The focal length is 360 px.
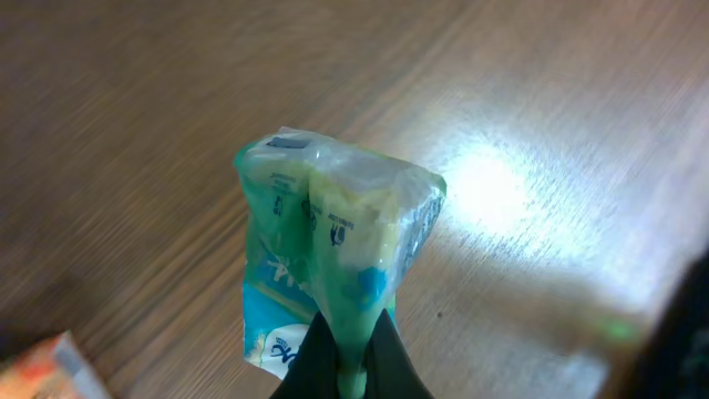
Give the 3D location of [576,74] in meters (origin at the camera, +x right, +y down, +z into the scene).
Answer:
(0.171, -0.097, 0.276)

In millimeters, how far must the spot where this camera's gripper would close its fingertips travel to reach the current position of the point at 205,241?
120

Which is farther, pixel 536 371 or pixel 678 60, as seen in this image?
pixel 678 60

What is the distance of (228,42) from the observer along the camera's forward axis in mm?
190

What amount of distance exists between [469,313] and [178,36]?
9.40 inches

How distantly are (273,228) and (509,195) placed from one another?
20.9 cm

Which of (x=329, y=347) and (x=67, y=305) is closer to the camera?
(x=329, y=347)

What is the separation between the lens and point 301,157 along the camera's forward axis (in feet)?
0.281

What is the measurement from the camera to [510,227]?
0.254m

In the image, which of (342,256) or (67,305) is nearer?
(342,256)

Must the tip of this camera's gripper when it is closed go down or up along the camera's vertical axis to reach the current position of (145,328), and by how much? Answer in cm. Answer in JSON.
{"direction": "down", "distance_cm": 3.0}

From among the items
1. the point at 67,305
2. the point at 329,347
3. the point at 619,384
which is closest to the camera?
the point at 329,347

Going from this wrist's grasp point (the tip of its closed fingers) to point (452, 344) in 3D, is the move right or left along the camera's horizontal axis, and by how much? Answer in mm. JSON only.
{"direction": "right", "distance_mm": 65}

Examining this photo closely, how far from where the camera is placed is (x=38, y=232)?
163 millimetres

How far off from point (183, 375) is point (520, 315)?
0.721 ft

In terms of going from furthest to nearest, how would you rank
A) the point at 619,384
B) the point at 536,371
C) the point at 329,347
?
the point at 619,384 > the point at 536,371 > the point at 329,347

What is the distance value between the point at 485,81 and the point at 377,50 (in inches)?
3.21

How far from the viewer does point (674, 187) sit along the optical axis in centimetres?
31.7

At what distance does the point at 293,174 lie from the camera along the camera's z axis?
0.084 m

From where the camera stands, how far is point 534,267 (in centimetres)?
26.2

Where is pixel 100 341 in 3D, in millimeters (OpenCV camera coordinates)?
(-122, 68, 171)

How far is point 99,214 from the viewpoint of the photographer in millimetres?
170

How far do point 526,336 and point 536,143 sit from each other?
14.1cm

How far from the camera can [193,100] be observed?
18.5cm

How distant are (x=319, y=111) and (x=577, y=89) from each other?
0.208m

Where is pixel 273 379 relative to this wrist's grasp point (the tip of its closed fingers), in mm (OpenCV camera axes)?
(-45, 66, 103)

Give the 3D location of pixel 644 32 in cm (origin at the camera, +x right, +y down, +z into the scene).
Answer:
(24.6, -14.3, 30.3)
